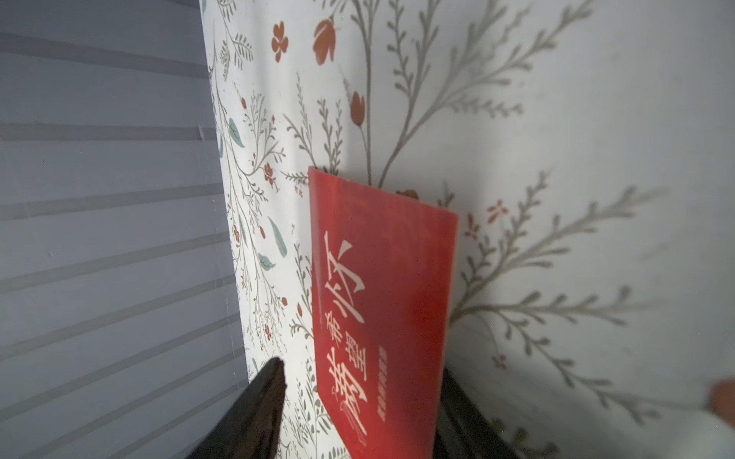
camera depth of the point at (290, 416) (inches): 9
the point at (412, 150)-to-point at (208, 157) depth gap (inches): 8
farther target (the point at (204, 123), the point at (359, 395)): point at (204, 123)
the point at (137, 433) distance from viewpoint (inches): 12
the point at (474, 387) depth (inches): 3
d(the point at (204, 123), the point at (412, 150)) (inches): 10
